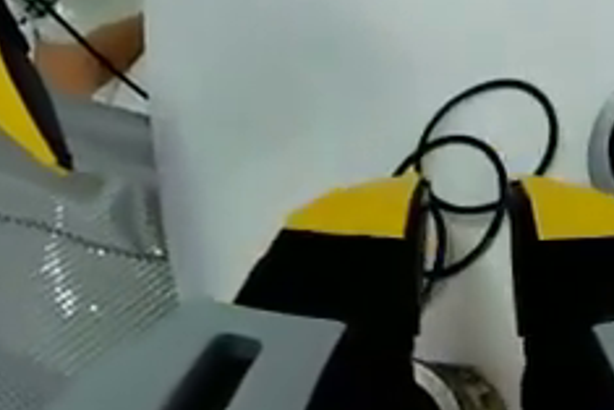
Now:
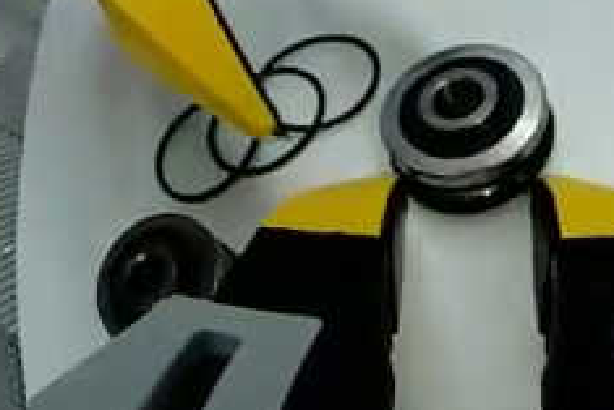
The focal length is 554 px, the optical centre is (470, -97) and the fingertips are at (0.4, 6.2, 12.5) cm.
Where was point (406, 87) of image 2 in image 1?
[607, 132]
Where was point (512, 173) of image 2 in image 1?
out of view
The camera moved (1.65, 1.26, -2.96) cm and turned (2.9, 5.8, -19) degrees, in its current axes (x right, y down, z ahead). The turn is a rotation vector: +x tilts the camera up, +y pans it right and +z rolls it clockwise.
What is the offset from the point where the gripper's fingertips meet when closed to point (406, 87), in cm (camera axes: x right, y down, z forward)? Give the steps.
Match in image 1: (607, 132)
Lens distortion: too large to triangulate
Depth by eye ≈ 13.7 cm
Right of the camera ≈ -1.7 cm
Down from the camera ≈ 4.8 cm
From the fingertips = (right, down, depth) − fingertips = (-1.7, 4.8, 13.7) − (0.4, 6.2, 12.5) = (-2.1, -1.4, 1.2) cm
Would closing now pinch that exact spot? maybe
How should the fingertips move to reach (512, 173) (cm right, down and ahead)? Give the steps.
Match in image 1: out of view, so can't triangulate
Depth by eye ≈ 11.7 cm
Right of the camera ≈ 1.0 cm
Down from the camera ≈ 6.3 cm
From the fingertips = (right, down, depth) − fingertips = (1.0, 6.3, 11.7) − (0.4, 6.2, 12.5) = (0.6, 0.1, -0.8) cm
Would closing now pinch that exact spot? yes
